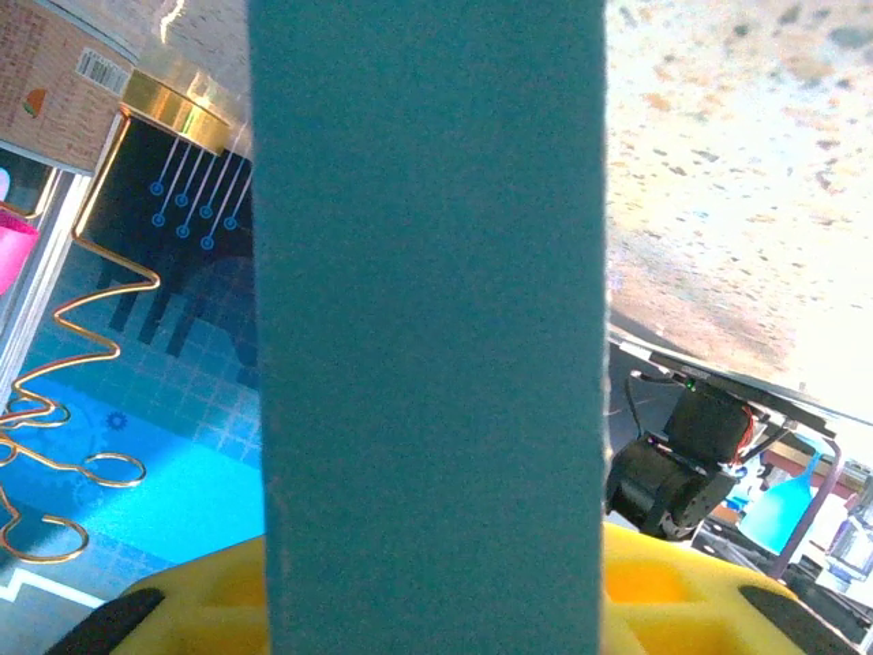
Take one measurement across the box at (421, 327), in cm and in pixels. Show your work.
True span ~ 2.8 cm
Endpoints: (260, 328), (605, 326)
Span in pixels = sqrt((605 - 260)**2 + (328 - 326)**2) = 345 px
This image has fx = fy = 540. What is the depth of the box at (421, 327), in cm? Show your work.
Depth = focal length * true span / span in pixels = 540 * 2.8 / 345 = 4.4 cm
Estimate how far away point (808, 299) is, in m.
0.119
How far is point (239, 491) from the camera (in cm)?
80.6
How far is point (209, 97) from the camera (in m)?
0.275
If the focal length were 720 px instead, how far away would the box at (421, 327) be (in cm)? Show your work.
Depth = focal length * true span / span in pixels = 720 * 2.8 / 345 = 5.8 cm
